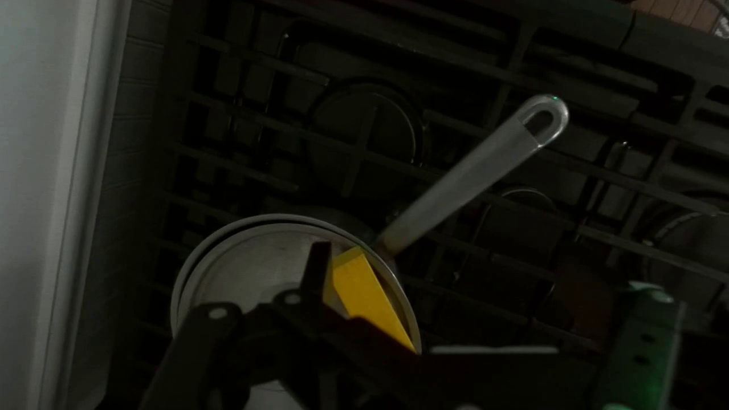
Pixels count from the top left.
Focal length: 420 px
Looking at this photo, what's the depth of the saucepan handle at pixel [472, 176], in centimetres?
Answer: around 26.6 centimetres
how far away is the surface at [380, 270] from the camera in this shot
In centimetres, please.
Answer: around 29.3 centimetres
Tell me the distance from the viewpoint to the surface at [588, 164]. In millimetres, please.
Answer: around 361 millimetres
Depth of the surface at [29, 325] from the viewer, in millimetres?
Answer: around 473 millimetres
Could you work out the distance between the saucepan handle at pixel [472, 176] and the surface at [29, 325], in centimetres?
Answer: around 51.5 centimetres
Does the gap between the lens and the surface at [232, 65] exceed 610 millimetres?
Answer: no
